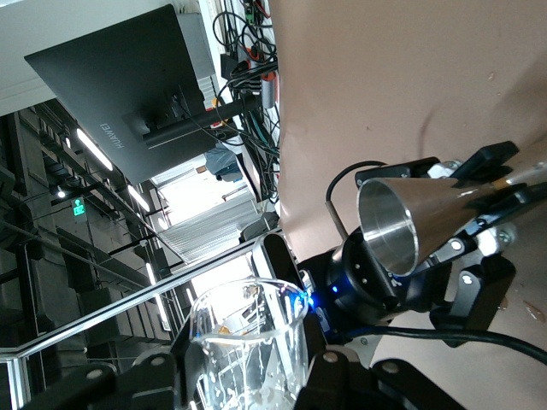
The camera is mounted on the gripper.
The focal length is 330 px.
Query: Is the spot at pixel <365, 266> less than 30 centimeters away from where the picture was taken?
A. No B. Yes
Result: B.
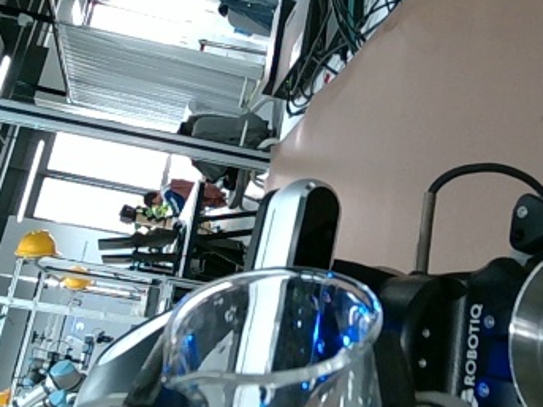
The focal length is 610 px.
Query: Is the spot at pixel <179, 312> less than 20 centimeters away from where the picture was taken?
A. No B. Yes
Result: B.
